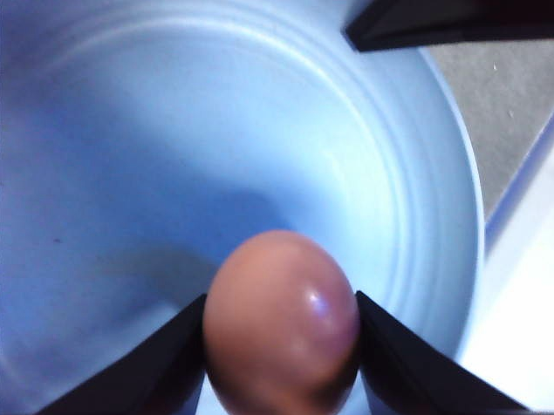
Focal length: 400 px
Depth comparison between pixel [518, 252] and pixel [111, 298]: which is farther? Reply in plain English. Probably pixel [518, 252].
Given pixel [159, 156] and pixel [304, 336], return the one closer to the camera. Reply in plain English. That's pixel [304, 336].
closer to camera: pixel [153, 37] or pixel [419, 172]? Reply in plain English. Should be pixel [153, 37].
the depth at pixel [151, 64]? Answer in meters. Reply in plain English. The depth is 0.148 meters.
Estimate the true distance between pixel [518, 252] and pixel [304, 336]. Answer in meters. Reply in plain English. 0.203 meters
